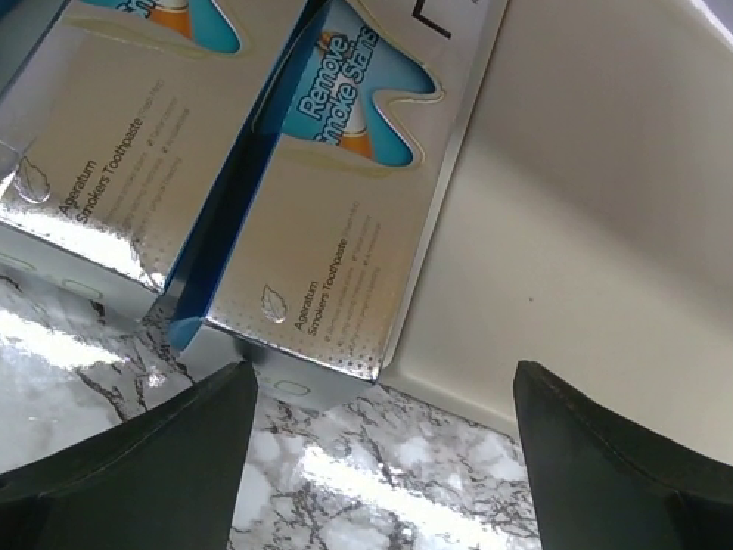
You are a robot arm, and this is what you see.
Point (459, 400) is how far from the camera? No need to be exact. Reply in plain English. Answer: 21 centimeters from the camera.
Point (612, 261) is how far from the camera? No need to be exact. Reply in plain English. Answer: 25 centimeters from the camera.
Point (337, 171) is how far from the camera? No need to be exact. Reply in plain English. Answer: 16 centimeters from the camera.
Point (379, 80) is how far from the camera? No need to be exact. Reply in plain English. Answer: 17 centimeters from the camera.
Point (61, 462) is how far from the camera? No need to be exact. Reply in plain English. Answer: 9 centimeters from the camera.
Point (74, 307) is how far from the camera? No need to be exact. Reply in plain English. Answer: 19 centimeters from the camera.
